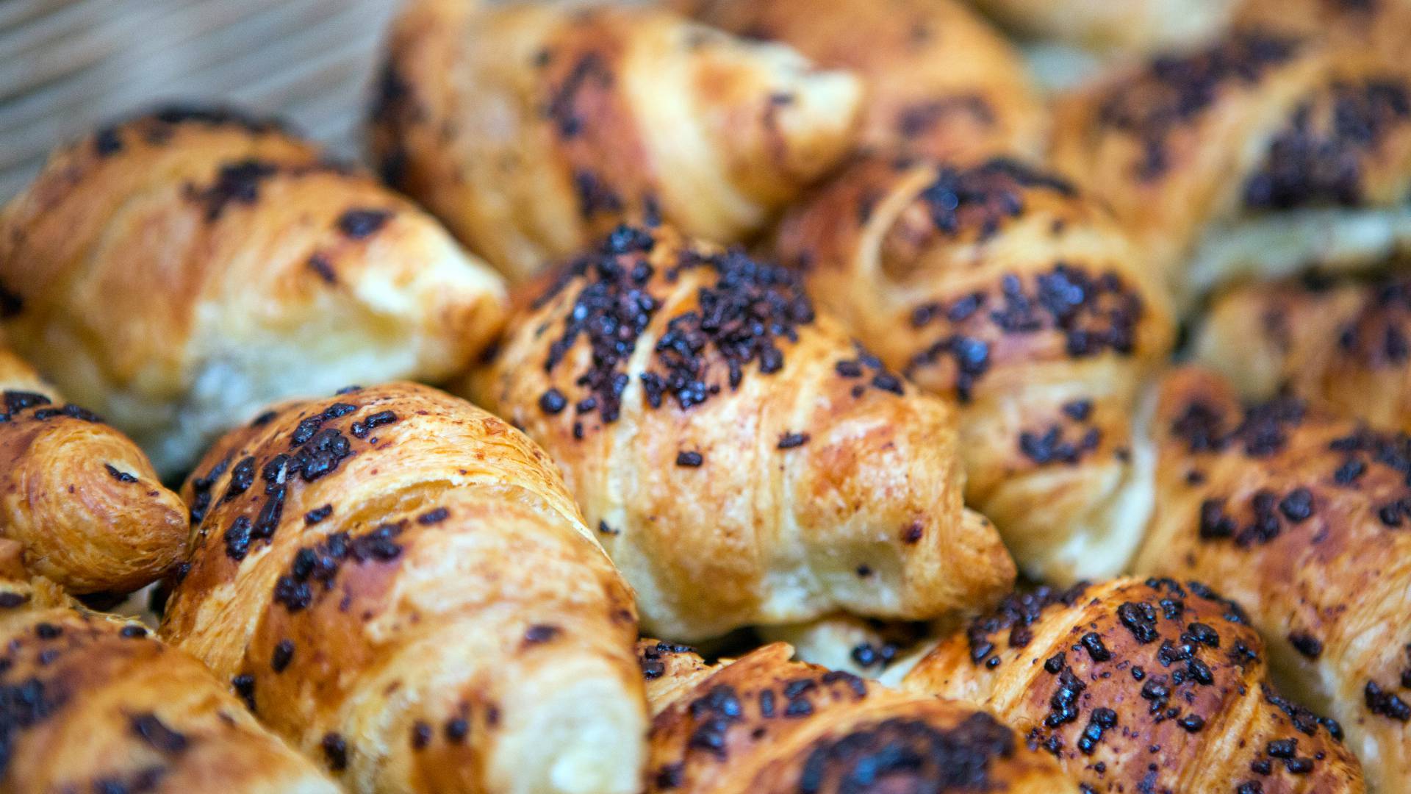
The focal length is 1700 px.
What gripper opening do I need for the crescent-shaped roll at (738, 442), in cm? 6.0
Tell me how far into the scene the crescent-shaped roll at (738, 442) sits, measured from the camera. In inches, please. 11.4
